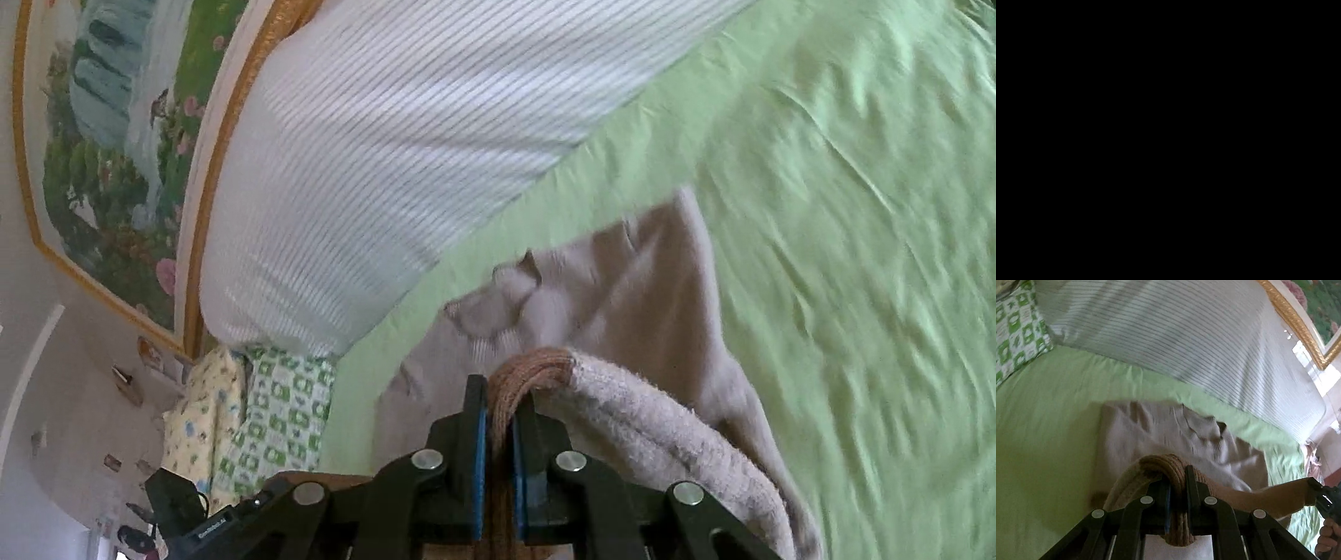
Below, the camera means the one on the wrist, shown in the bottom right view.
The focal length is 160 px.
Tell me if the spot at pixel (1221, 403) is beyond 0.3 m from the camera. Answer in JSON. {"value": true}
Give me the depth of the bunched brown ribbed hem at (1174, 474). Measure in metres. Answer in JSON. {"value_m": 0.10}
Length of the straight line joining the beige sweater at (1156, 432) and the spot at pixel (1121, 553)? Measure in metres. Answer in JSON. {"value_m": 0.26}
Does the camera see the striped duvet at (1169, 333) at a greater distance than the spot at pixel (1136, 293)? Answer in JSON. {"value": true}
